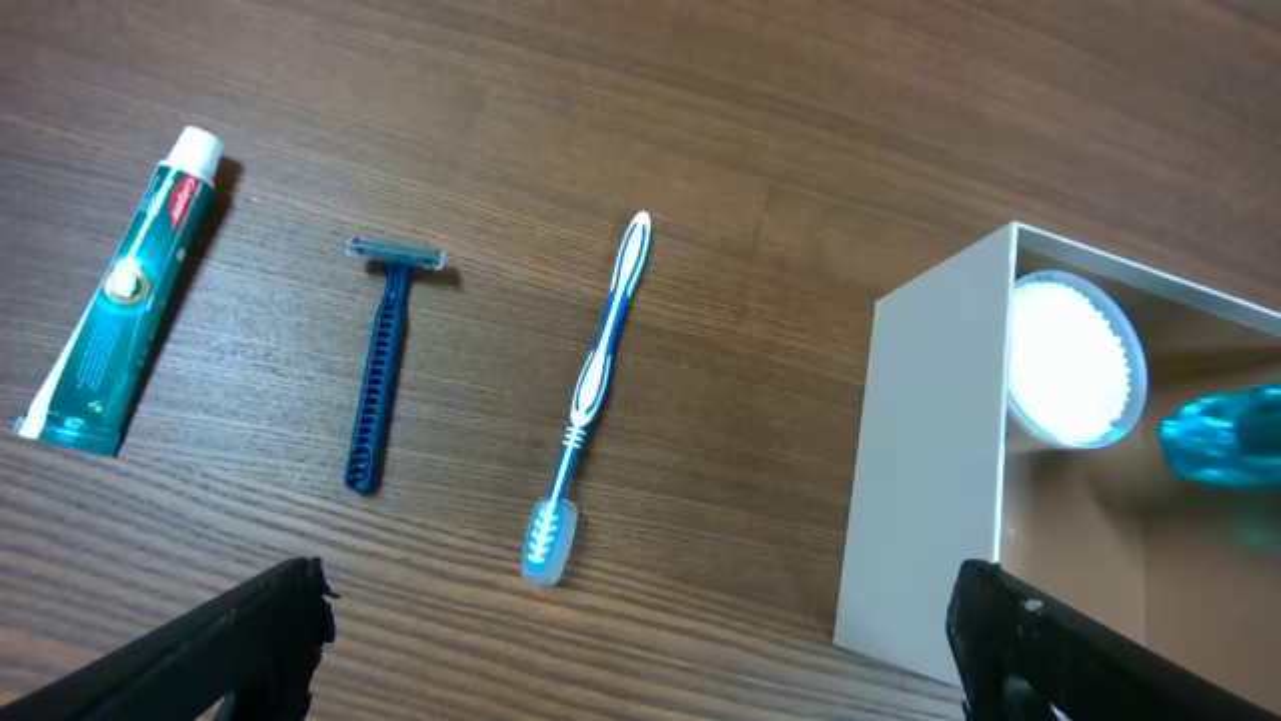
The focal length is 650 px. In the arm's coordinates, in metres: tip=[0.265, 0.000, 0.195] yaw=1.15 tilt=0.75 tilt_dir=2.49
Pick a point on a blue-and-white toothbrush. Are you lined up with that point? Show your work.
Blue-and-white toothbrush: at (549, 537)
Going straight down, the gripper lands at: (543, 558)
Error right in the image ≈ 0.002 m
Error up in the image ≈ 0.008 m
Image right, in the arm's axes = (cos(yaw), sin(yaw)) = (cos(1.15), sin(1.15)) = (0.408, 0.913)
Image up, in the arm's axes = (-sin(yaw), cos(yaw)) = (-0.913, 0.408)
Move = error right × image right + error up × image up = 0.002 × (0.408, 0.913) + 0.008 × (-0.913, 0.408) = (-0.006, 0.005) m
New position = tip + move = (0.265, 0.000) + (-0.006, 0.005) = (0.259, 0.005) m
Distance to move = √((-0.006)² + 0.005²) = 0.008 m
Lined up (within 0.02 m)? 0.008 < 0.02, so yes
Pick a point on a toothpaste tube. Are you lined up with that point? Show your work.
Toothpaste tube: at (77, 413)
Going straight down, the gripper lands at: (543, 558)
Error right in the image ≈ -0.188 m
Error up in the image ≈ 0.054 m
Image right, in the arm's axes = (cos(yaw), sin(yaw)) = (cos(1.15), sin(1.15)) = (0.408, 0.913)
Image up, in the arm's axes = (-sin(yaw), cos(yaw)) = (-0.913, 0.408)
Move = error right × image right + error up × image up = -0.188 × (0.408, 0.913) + 0.054 × (-0.913, 0.408) = (-0.126, -0.150) m
New position = tip + move = (0.265, 0.000) + (-0.126, -0.150) = (0.139, -0.150) m
Distance to move = √((-0.126)² + (-0.150)²) = 0.196 m
Lined up (within 0.02 m)? 0.196 ≥ 0.02, so no
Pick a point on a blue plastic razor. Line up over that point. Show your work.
Blue plastic razor: at (403, 259)
Going straight down, the gripper lands at: (543, 558)
Error right in the image ≈ -0.069 m
Error up in the image ≈ 0.130 m
Image right, in the arm's axes = (cos(yaw), sin(yaw)) = (cos(1.15), sin(1.15)) = (0.408, 0.913)
Image up, in the arm's axes = (-sin(yaw), cos(yaw)) = (-0.913, 0.408)
Move = error right × image right + error up × image up = -0.069 × (0.408, 0.913) + 0.130 × (-0.913, 0.408) = (-0.147, -0.010) m
New position = tip + move = (0.265, 0.000) + (-0.147, -0.010) = (0.118, -0.010) m
Distance to move = √((-0.147)² + (-0.010)²) = 0.147 m
Lined up already (within 0.02 m)? 0.147 ≥ 0.02, so no
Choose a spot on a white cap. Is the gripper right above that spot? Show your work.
White cap: at (197, 149)
Going straight down, the gripper lands at: (543, 558)
Error right in the image ≈ -0.160 m
Error up in the image ≈ 0.172 m
Image right, in the arm's axes = (cos(yaw), sin(yaw)) = (cos(1.15), sin(1.15)) = (0.408, 0.913)
Image up, in the arm's axes = (-sin(yaw), cos(yaw)) = (-0.913, 0.408)
Move = error right × image right + error up × image up = -0.160 × (0.408, 0.913) + 0.172 × (-0.913, 0.408) = (-0.222, -0.076) m
New position = tip + move = (0.265, 0.000) + (-0.222, -0.076) = (0.043, -0.076) m
Distance to move = √((-0.222)² + (-0.076)²) = 0.235 m
Lined up (within 0.02 m)? 0.235 ≥ 0.02, so no
